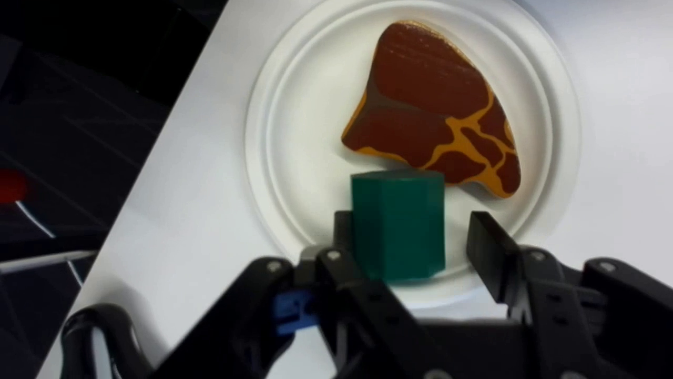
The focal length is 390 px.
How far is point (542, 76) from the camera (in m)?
0.17
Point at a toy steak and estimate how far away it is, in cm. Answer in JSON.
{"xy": [431, 106], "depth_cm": 17.9}
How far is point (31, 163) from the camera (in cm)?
101.1
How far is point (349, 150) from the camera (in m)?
0.19
